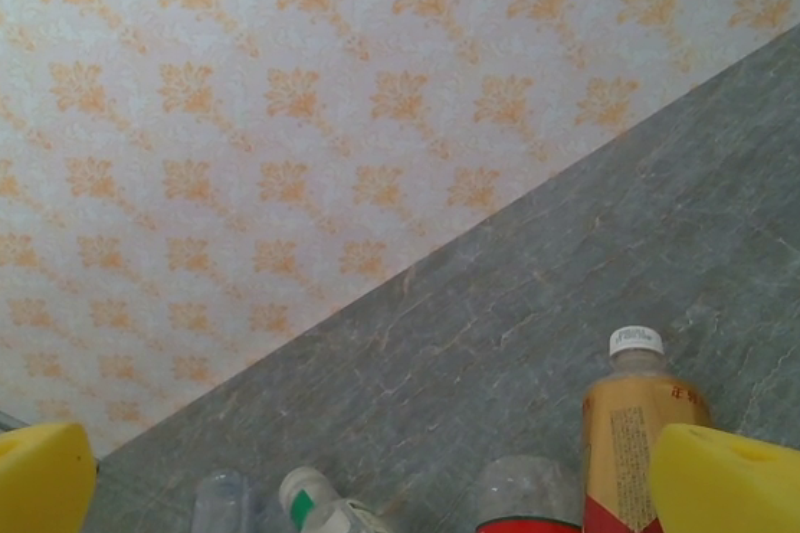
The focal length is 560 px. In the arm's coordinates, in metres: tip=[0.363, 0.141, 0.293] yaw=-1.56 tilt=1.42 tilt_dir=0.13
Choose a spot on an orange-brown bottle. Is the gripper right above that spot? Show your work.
Orange-brown bottle: at (628, 408)
Where the gripper would land: below the picture
Gap right in the picture: about -0.001 m
Gap up in the picture: about 0.127 m
Picture right, in the arm's axes = (cos(yaw), sin(yaw)) = (cos(-1.56), sin(-1.56)) = (0.011, -1.000)
Picture up, in the arm's axes = (-sin(yaw), cos(yaw)) = (1.000, 0.011)
Move = gap right * picture right + gap up * picture up = -0.001 * (0.011, -1.000) + 0.127 * (1.000, 0.011) = (0.127, 0.002) m
Goal = tip + move = (0.363, 0.141) + (0.127, 0.002) = (0.490, 0.143) m
Distance to move = sqrt(0.127^2 + 0.002^2) = 0.127 m
Lined up (within 0.02 m)? 0.127 >= 0.02, so no
